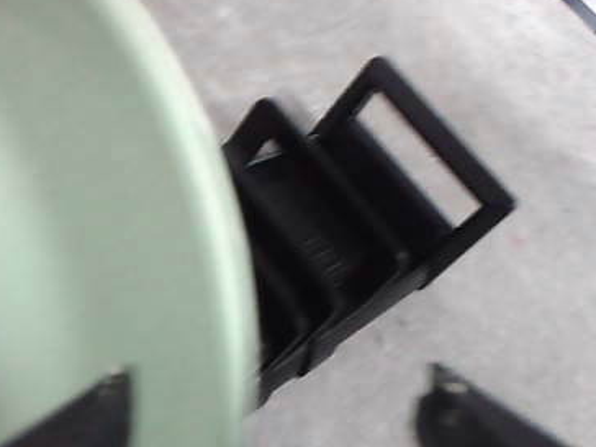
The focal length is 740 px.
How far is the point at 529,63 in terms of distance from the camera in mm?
754

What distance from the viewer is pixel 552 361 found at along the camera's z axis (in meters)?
0.474

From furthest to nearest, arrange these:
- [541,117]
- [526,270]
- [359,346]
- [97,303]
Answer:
[541,117], [526,270], [359,346], [97,303]

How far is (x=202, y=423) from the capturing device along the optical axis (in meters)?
0.135

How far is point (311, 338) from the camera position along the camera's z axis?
30.0 cm

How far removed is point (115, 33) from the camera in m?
0.138

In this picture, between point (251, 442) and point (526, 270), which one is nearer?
point (251, 442)

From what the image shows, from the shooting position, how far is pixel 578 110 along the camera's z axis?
0.744m

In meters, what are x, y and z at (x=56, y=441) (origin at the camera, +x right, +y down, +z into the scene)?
(-0.033, 0.029, 0.099)

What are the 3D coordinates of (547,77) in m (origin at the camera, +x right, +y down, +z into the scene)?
(0.250, -0.146, 0.758)

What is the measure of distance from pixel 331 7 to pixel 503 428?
55.5 centimetres

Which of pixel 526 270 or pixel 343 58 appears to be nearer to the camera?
pixel 526 270

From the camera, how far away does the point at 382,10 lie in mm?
660

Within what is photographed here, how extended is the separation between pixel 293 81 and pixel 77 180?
1.212 feet

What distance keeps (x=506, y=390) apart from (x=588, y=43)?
1.908 ft

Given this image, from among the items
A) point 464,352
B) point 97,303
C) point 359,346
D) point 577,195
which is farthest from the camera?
point 577,195

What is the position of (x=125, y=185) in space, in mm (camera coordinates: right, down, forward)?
(-35, -8, 151)

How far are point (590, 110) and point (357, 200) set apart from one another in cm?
49.7

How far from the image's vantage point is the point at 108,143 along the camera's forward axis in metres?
0.153

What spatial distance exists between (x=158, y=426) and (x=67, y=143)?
0.066 meters

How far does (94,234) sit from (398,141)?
398 mm

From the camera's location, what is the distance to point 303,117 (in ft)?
1.645

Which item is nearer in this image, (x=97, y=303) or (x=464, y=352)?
(x=97, y=303)
